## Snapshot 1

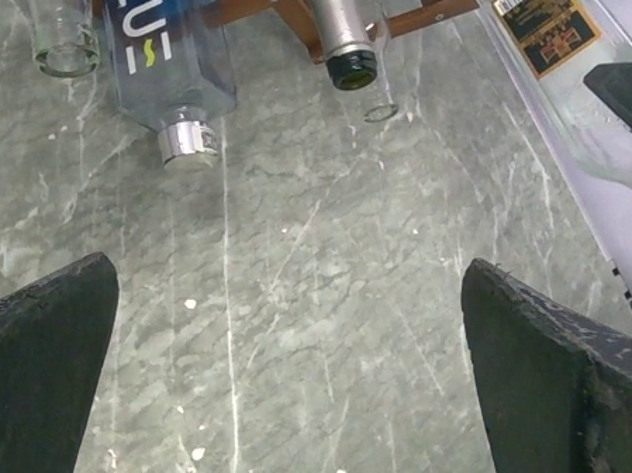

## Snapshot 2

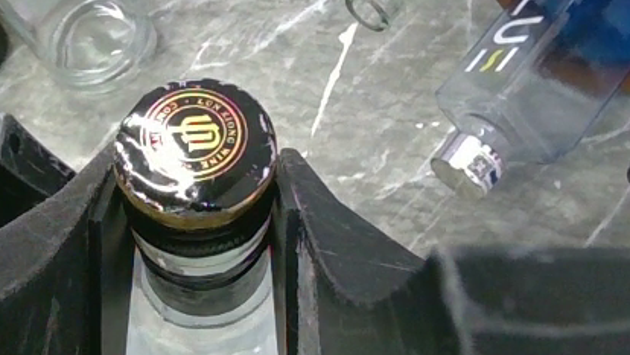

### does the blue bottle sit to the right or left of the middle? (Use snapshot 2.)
right

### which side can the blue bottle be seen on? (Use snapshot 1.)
left

